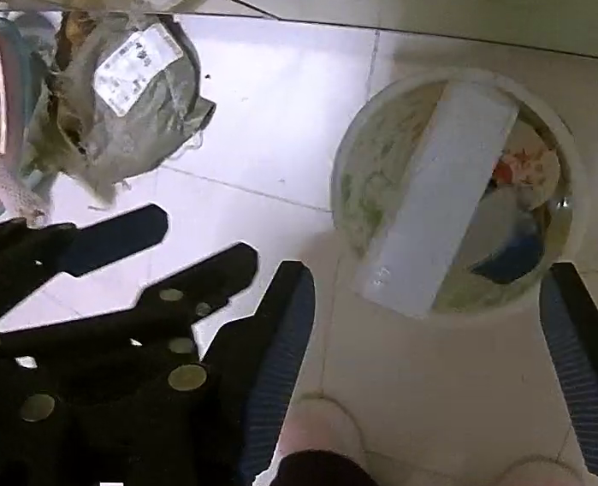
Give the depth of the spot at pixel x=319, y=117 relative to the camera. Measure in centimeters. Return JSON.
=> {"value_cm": 57.2}
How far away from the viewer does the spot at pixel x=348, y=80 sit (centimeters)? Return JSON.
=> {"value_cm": 54.7}
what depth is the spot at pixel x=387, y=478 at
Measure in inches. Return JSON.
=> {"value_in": 24.7}
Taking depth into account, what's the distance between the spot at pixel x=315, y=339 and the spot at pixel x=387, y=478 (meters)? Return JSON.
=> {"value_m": 0.207}
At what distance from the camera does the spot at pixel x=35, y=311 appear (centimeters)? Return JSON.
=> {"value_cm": 94.2}
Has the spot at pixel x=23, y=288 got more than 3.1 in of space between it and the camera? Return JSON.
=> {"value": true}
